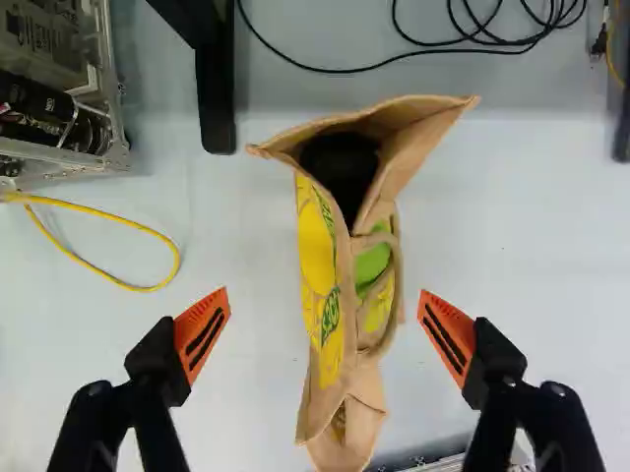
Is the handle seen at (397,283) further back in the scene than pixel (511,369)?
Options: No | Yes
Yes
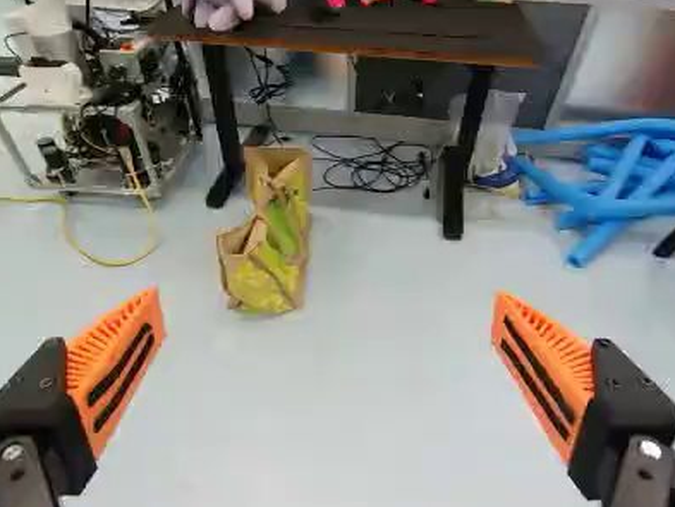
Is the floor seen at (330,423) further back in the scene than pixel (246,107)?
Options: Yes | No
No
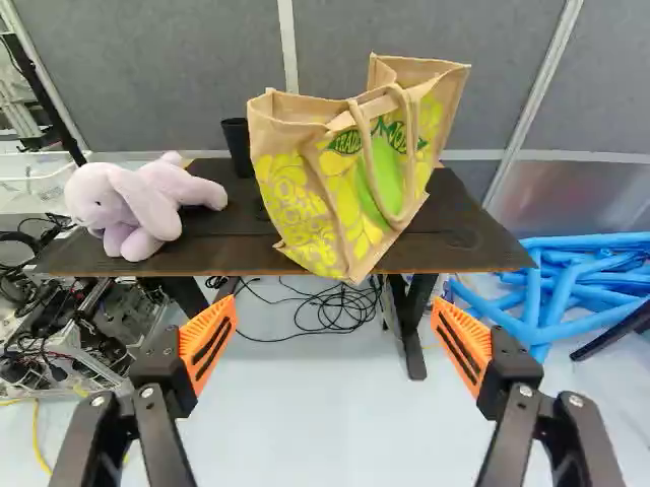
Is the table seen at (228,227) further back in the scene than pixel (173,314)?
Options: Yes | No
No
